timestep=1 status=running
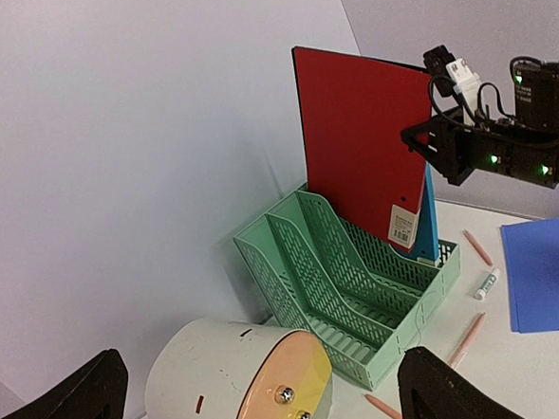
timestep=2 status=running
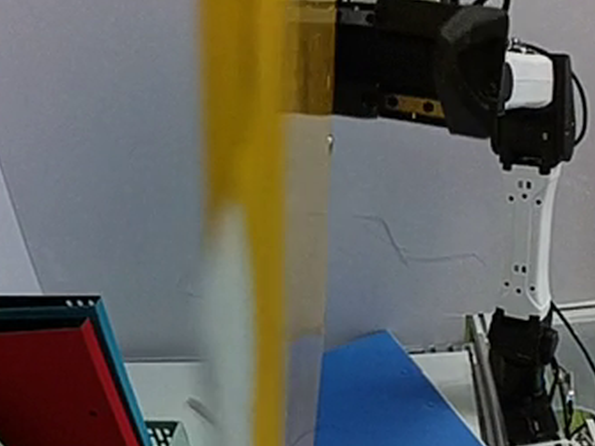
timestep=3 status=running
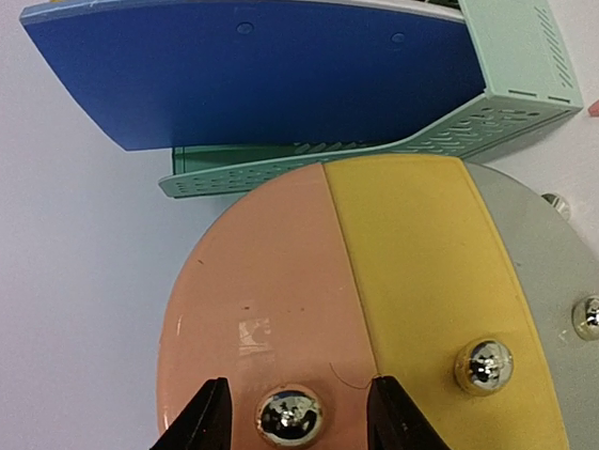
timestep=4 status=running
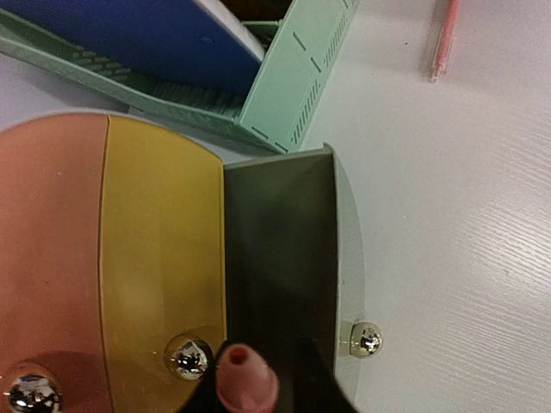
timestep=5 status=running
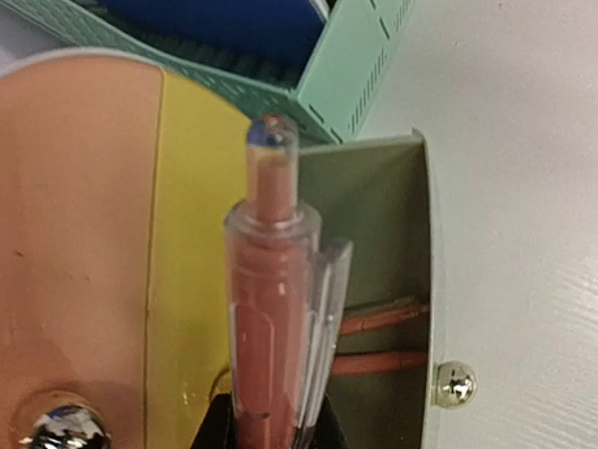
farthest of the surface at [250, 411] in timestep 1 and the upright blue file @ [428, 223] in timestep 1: The upright blue file @ [428, 223] in timestep 1
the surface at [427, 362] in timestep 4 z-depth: 18cm
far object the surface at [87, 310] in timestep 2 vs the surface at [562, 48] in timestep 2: The surface at [562, 48] in timestep 2
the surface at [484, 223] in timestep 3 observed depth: 16cm
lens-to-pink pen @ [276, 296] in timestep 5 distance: 6cm
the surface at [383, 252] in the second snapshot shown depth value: 94cm
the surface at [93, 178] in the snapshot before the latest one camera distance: 10cm
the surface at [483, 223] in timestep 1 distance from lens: 72cm
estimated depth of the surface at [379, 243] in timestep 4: 22cm
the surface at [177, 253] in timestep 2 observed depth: 98cm
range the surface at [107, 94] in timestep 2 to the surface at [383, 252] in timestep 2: 49cm
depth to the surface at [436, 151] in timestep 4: 20cm
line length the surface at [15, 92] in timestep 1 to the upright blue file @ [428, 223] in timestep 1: 74cm
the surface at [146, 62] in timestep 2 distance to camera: 85cm
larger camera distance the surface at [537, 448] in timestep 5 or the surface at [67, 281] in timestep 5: The surface at [537, 448] in timestep 5
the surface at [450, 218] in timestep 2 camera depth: 91cm
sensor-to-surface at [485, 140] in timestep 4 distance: 18cm
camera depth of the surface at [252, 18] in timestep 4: 24cm
